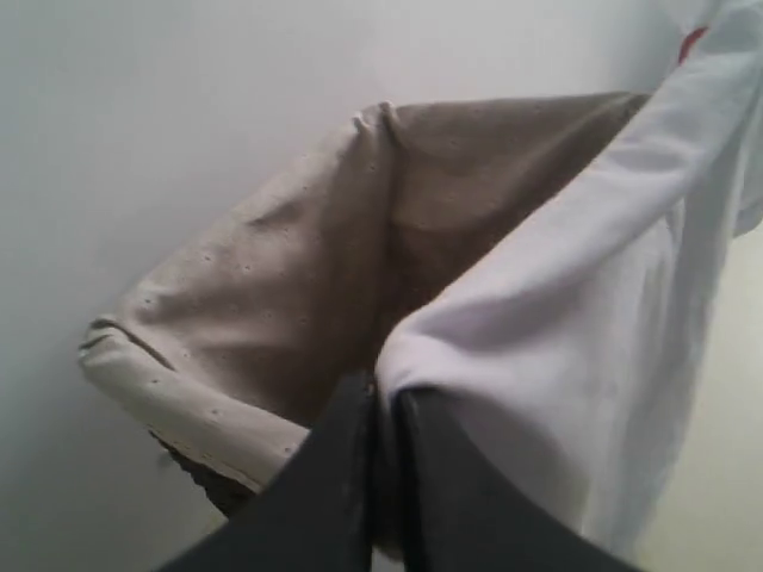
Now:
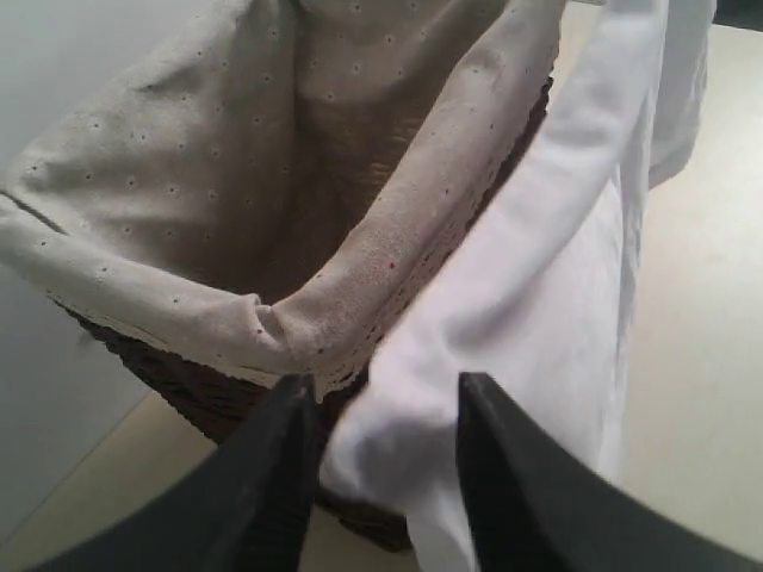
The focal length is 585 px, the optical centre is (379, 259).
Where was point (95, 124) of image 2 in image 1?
[207, 257]
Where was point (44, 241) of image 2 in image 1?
[156, 378]
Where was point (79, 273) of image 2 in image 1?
[188, 414]
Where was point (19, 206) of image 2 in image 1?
[130, 339]
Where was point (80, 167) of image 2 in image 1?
[188, 297]
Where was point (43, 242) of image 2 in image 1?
[155, 380]
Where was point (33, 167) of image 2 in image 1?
[147, 300]
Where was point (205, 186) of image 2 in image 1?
[299, 311]
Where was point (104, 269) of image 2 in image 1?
[214, 412]
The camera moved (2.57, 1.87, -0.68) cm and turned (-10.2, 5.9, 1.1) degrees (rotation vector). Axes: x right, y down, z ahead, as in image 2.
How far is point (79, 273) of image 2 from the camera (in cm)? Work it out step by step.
Match in image 1: (188, 414)
Lens distortion: small
Without the rotation = (188, 414) rotated by (10.2, -5.9, -1.1) degrees = (128, 314)
Parallax in x = 128 - 79 = 49 px
Pixels from centre = 128 - 379 = -251 px
Depth = (focal length · move right - pixels from centre · move ahead) / parallax = (585 · 2.57 - (-251) · (-0.68)) / 49 = (1503.45 - 170.68) / 49 = 1332.77 / 49 = 27.2 cm
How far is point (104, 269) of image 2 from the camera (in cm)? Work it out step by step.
Match in image 1: (214, 412)
Lens distortion: small
Without the rotation = (214, 412) rotated by (10.2, -5.9, -1.1) degrees = (155, 312)
Parallax in x = 155 - 104 = 51 px
Pixels from centre = 155 - 379 = -224 px
Depth = (focal length · move right - pixels from centre · move ahead) / parallax = (585 · 2.57 - (-224) · (-0.68)) / 51 = (1503.45 - 152.32) / 51 = 1351.13 / 51 = 26.5 cm
